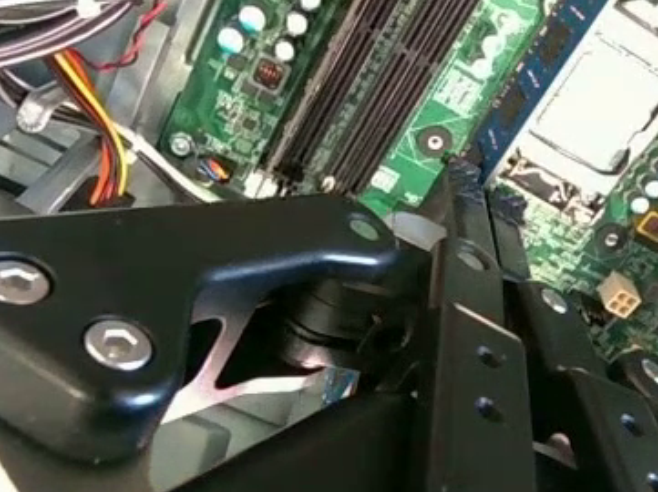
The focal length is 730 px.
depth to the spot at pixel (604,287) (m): 0.26
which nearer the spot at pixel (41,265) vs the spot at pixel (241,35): spot at pixel (41,265)
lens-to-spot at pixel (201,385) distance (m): 0.10
